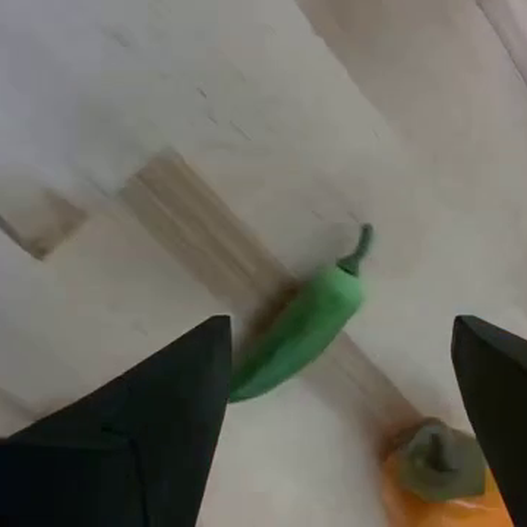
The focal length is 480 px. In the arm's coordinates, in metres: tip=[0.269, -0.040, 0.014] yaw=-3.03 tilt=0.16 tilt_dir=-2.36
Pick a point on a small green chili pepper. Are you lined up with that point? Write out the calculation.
Small green chili pepper: at (311, 330)
Spot straight below the gripper: (344, 320)
Offset right in the image ~ -0.008 m
Offset up in the image ~ -0.002 m
Image right, in the arm's axes = (cos(yaw), sin(yaw)) = (cos(-3.03), sin(-3.03)) = (-0.994, -0.111)
Image up, in the arm's axes = (-sin(yaw), cos(yaw)) = (0.111, -0.994)
Move = offset right * image right + offset up * image up = -0.008 * (-0.994, -0.111) + (-0.002) * (0.111, -0.994) = (0.008, 0.003) m
Target = tip + move = (0.269, -0.040) + (0.008, 0.003) = (0.277, -0.037) m
Length of the move = sqrt(0.008**2 + 0.003**2) = 0.009 m
Lined up (within 0.02 m)? 0.009 < 0.02, so yes
